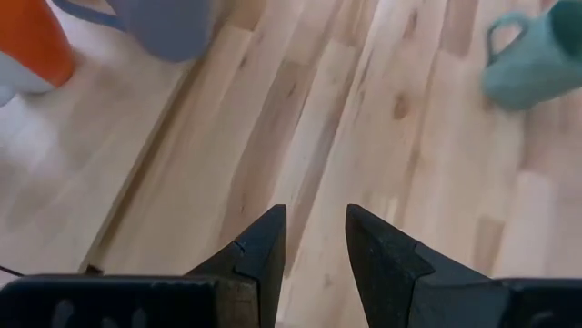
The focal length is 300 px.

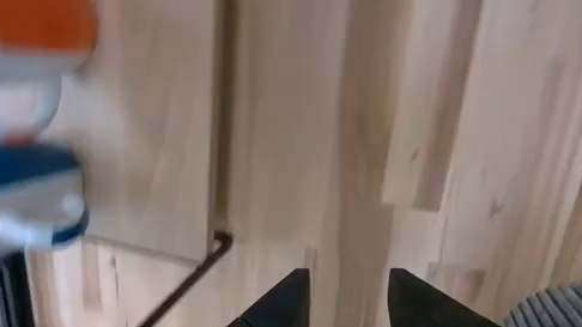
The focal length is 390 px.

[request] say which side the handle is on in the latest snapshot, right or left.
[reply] left
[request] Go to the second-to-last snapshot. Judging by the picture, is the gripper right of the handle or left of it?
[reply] left
